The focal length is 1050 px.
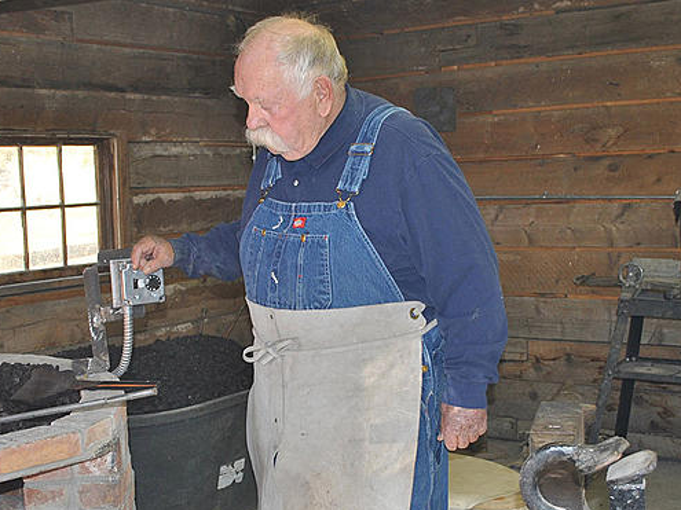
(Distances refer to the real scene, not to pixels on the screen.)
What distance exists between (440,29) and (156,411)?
256 centimetres

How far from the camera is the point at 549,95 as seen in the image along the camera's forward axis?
5.06 m

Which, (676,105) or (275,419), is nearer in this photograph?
(275,419)

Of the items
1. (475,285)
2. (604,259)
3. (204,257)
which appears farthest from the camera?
(604,259)

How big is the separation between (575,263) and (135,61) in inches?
88.7

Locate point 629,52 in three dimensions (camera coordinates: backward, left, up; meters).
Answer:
(-4.89, -1.31, 0.91)

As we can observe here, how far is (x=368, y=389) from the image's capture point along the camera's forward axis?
7.63 ft

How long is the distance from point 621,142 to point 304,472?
3069mm

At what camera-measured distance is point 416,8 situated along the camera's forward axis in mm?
5354

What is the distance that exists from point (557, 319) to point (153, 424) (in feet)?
7.37

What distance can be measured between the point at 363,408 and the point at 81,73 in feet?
8.21

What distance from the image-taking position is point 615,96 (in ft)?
16.1

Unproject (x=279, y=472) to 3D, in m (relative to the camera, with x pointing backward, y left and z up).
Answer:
(-2.42, 0.14, -0.51)

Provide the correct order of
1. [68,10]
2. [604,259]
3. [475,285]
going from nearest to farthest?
1. [475,285]
2. [68,10]
3. [604,259]

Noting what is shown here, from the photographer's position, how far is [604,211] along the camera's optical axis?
499 cm

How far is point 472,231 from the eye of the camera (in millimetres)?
2291

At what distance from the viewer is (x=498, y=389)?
532 centimetres

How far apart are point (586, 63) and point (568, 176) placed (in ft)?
1.71

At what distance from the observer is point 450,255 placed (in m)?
2.28

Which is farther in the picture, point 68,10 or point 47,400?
point 68,10

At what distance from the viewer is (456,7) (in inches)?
207

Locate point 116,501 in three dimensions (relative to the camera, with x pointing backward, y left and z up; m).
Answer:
(-2.30, 0.50, -0.55)

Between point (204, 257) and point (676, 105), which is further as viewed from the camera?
point (676, 105)
